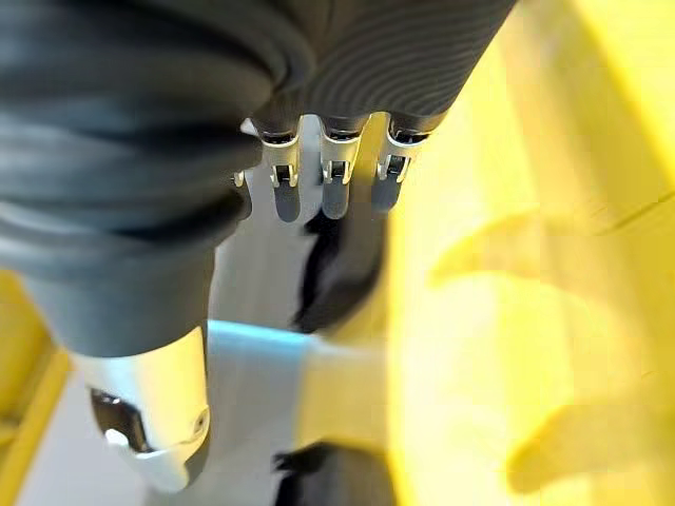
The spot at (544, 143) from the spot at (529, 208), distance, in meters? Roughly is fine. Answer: Approximately 0.03m.
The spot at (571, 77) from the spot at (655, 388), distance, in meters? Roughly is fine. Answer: Approximately 0.15m.
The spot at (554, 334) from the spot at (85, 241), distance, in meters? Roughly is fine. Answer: Approximately 0.16m.
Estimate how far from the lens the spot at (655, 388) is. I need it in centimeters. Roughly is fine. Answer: Approximately 11cm.
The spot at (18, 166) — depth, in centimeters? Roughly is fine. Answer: Approximately 4cm.
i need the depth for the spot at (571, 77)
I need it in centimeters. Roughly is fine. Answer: Approximately 16cm.
